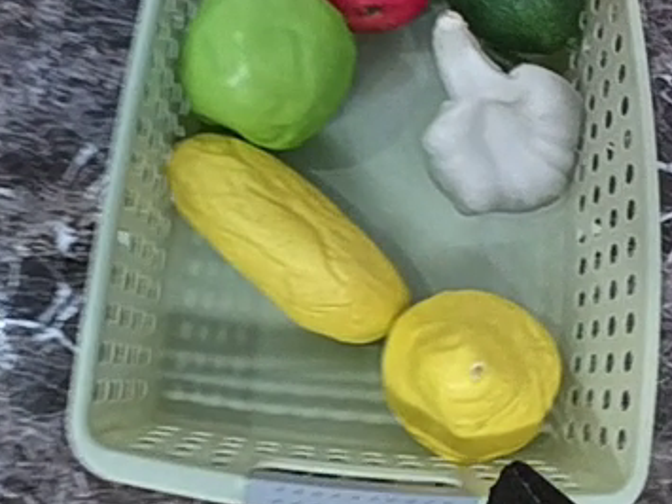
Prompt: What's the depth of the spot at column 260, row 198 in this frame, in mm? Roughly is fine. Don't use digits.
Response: two hundred sixty-one millimetres

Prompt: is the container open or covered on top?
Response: open on top

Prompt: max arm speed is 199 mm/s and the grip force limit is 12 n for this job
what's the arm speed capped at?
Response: 199 mm/s

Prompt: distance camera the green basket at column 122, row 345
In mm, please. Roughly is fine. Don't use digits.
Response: two hundred forty-two millimetres

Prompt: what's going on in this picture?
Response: a pale green plastic basket on a dark speckled surface holds several toy-like fruits and vegetables, including a white garlic bulb, two yellow items and a round green one.

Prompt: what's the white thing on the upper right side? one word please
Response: garlic

